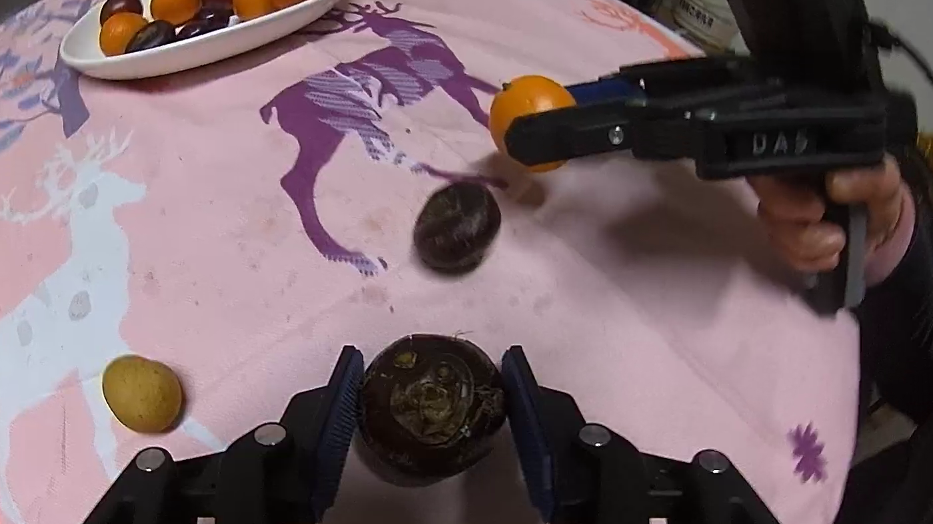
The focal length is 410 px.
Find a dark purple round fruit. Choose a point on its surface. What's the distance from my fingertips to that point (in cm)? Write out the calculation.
Where the fingertips would meet: at (430, 364), depth ≈ 13.1 cm
Dark purple round fruit: at (434, 409), depth ≈ 10.0 cm
Forward = object depth - fingertip depth = 10.0 - 13.1 = -3.1 cm
Right of the fingertips ≈ 0.1 cm
Down from the fingertips ≈ 0.4 cm
Total distance = √(forward² + right² + down²) = √((-3.1)² + 0.1² + 0.4²) = 3.1 cm
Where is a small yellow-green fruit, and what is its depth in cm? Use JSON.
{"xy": [142, 393], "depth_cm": 9.5}
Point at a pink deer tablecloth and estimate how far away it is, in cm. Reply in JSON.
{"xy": [237, 232], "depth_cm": 15.5}
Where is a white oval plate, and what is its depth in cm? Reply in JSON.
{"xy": [304, 14], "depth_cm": 21.9}
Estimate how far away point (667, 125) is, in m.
0.100
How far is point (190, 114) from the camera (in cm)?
18.9
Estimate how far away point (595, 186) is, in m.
0.196
